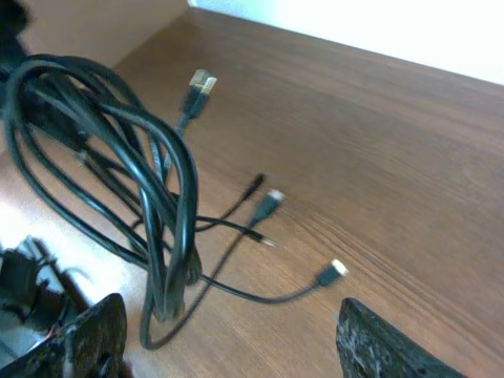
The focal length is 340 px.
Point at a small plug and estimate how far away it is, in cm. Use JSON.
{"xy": [334, 272], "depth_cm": 47.3}
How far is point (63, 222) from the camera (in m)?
0.68
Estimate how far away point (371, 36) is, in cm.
69.4
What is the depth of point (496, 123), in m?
0.53
